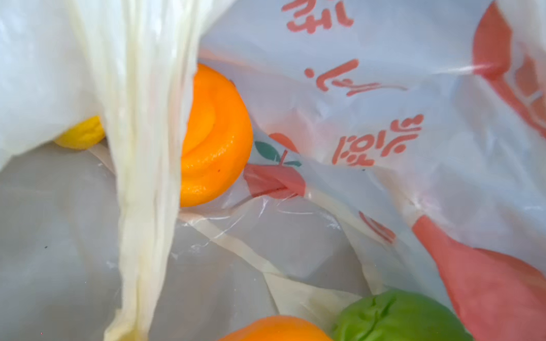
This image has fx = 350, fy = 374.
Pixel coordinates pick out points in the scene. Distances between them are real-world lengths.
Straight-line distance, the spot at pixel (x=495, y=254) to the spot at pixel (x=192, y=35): 10.5 centimetres.
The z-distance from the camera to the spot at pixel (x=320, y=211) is 22.2 centimetres.
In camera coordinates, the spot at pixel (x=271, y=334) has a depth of 8.1 centimetres.
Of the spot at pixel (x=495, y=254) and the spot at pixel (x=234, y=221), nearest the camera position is the spot at pixel (x=495, y=254).
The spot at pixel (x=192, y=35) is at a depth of 6.7 centimetres.
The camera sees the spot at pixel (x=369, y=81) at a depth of 14.0 centimetres.
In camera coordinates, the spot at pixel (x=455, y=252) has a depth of 11.1 centimetres.
